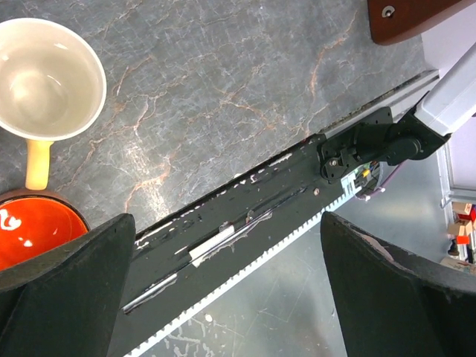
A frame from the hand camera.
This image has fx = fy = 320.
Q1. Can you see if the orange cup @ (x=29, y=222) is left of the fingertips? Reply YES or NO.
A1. YES

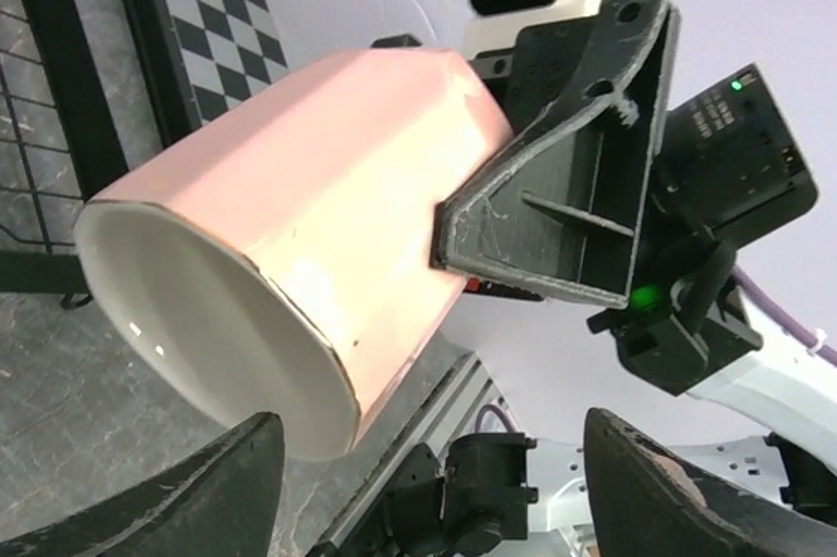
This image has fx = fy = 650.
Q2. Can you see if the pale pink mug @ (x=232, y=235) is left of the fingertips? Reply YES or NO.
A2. YES

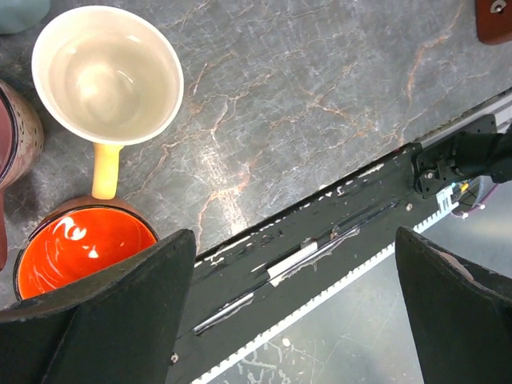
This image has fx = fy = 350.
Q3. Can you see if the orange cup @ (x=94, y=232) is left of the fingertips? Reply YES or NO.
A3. YES

